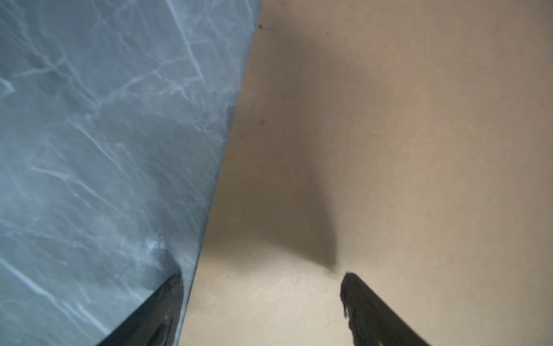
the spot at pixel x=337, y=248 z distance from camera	10.5 centimeters
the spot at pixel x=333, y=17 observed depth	8.2 centimeters
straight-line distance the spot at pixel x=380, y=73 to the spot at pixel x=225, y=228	10.1 centimeters
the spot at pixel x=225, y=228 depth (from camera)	9.5 centimeters
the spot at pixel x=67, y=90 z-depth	7.6 centimeters
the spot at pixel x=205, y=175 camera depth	8.9 centimeters
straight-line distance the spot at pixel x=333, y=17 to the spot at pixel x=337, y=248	10.4 centimeters
